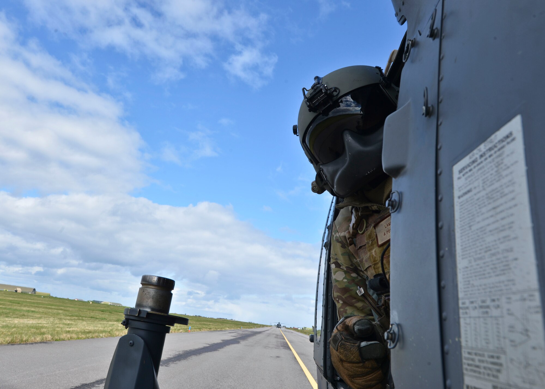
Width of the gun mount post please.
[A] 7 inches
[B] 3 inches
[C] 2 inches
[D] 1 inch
[B] 3 inches
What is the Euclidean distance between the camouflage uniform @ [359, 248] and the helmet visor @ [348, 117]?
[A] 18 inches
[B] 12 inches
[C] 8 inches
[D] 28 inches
[B] 12 inches
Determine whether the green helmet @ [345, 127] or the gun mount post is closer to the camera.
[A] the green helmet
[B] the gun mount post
[B] the gun mount post
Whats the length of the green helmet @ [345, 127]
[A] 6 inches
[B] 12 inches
[B] 12 inches
